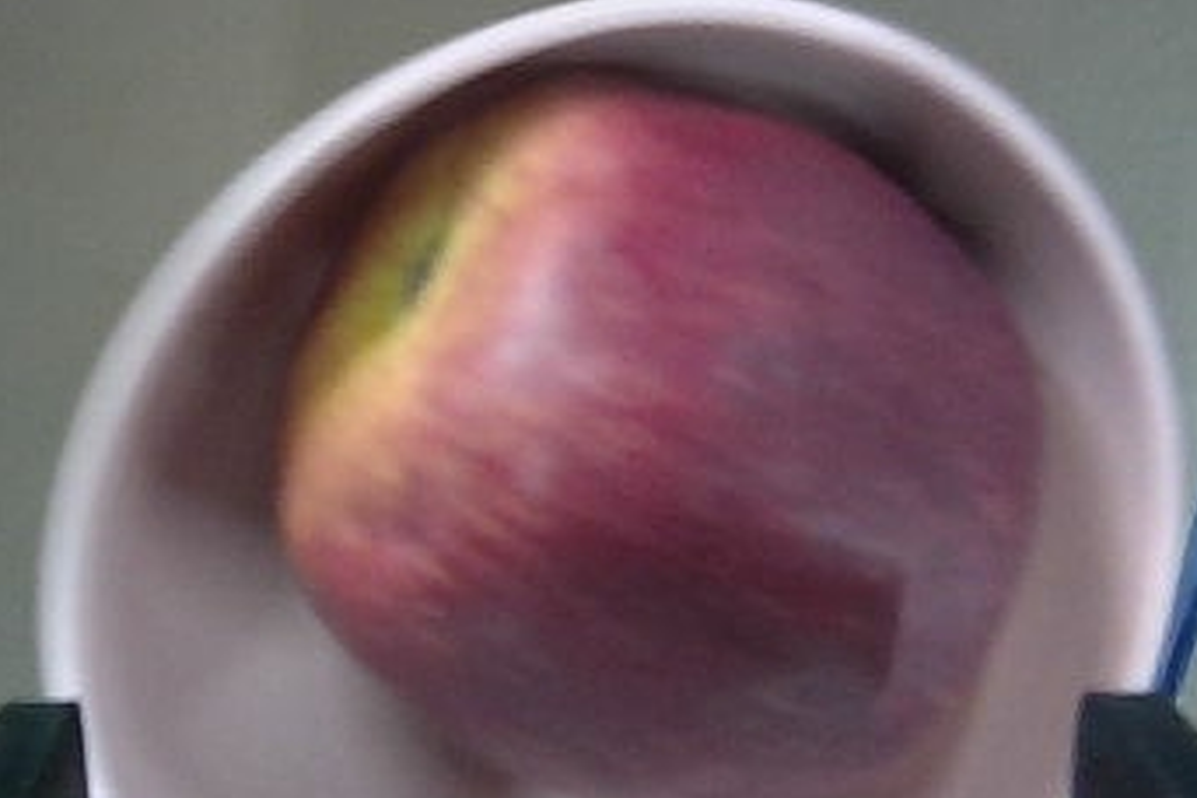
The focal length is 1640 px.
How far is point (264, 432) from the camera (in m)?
0.198
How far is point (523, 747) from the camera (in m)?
0.171
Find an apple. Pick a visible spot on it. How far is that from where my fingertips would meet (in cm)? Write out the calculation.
Where the fingertips would meet: pixel (573, 751), depth ≈ 15.9 cm
Apple: pixel (663, 432), depth ≈ 15.8 cm
Ahead = object depth - fingertip depth = 15.8 - 15.9 = -0.1 cm
Right of the fingertips ≈ 0.9 cm
Down from the fingertips ≈ -3.1 cm
Straight-line distance = √(ahead² + right² + down²) = √((-0.1)² + 0.9² + (-3.1)²) = 3.2 cm
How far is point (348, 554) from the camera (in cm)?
16.4
